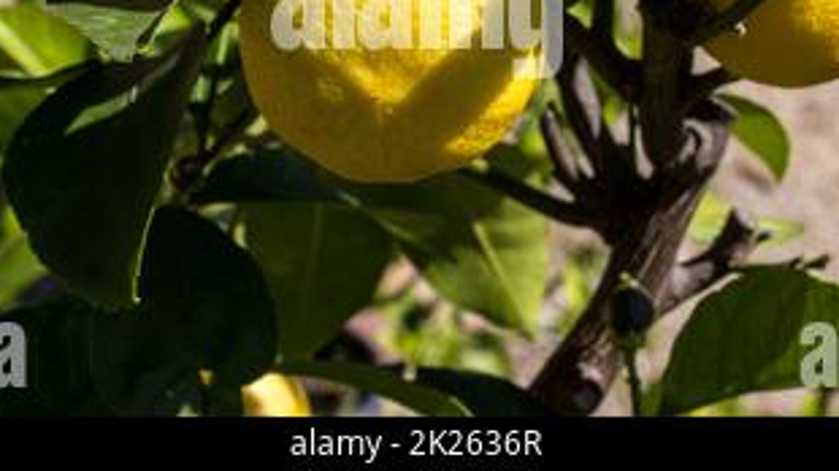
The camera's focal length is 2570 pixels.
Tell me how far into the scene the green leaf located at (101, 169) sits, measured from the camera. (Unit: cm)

61.4 cm.

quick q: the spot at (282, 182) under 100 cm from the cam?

Yes.

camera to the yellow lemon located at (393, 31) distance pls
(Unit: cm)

57.7 cm.

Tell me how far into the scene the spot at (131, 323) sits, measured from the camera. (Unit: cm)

66.1 cm.

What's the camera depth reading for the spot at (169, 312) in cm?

66.6 cm.

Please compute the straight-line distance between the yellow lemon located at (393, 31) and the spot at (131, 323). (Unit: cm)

13.2 cm.

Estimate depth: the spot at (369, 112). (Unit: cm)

57.9 cm.

